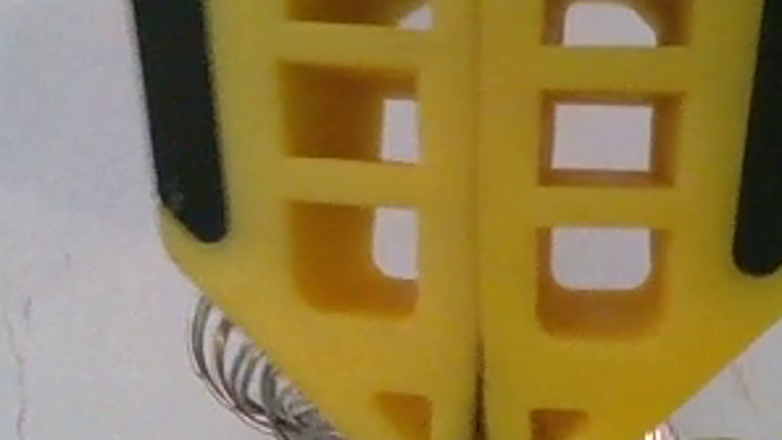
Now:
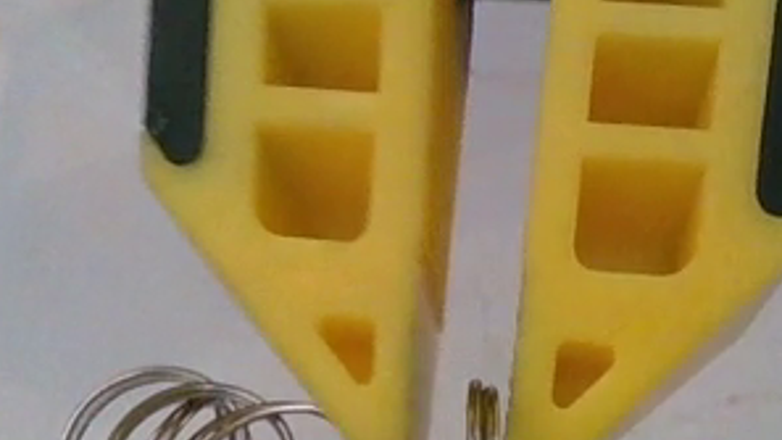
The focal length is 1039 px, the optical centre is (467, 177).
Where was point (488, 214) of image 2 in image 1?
hidden
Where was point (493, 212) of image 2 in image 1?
hidden
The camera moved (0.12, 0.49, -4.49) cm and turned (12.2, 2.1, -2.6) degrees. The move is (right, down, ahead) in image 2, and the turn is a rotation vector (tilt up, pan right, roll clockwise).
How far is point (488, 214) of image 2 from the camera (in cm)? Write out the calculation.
Same point in image 1: hidden, so can't triangulate
Depth by eye ≈ 35.8 cm
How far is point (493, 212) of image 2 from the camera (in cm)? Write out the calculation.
Same point in image 1: hidden, so can't triangulate
Depth by eye ≈ 35.7 cm
